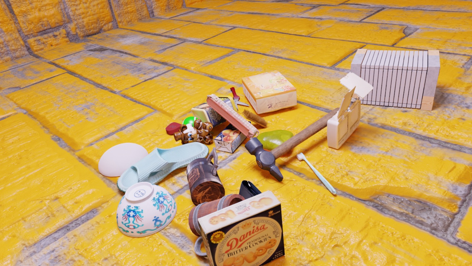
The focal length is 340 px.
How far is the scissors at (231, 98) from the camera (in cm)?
129.1
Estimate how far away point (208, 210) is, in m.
0.651
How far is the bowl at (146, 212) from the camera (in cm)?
79.8
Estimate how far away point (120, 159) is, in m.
0.993
